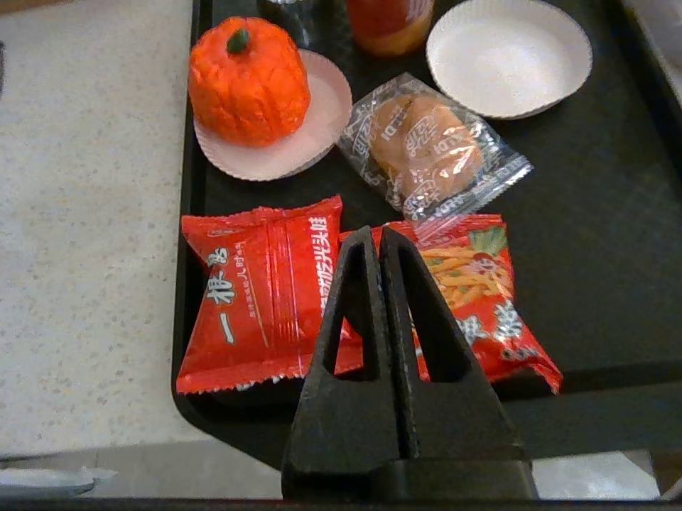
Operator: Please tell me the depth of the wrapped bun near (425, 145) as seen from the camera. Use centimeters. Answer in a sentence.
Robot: In this image, the depth of the wrapped bun near (425, 145) is roughly 25.3 centimeters.
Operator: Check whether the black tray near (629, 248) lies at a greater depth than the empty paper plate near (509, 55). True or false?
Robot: False.
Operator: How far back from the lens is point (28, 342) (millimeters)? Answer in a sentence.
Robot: The distance between the lens and point (28, 342) is 269 millimeters.
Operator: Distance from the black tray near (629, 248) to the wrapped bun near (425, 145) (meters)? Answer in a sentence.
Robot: From the wrapped bun near (425, 145) to the black tray near (629, 248) it is 0.124 meters.
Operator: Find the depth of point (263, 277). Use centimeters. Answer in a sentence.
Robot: From the viewpoint of this photo, point (263, 277) is 23.5 centimeters away.
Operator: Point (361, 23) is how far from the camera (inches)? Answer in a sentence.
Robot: The depth of point (361, 23) is 12.2 inches.
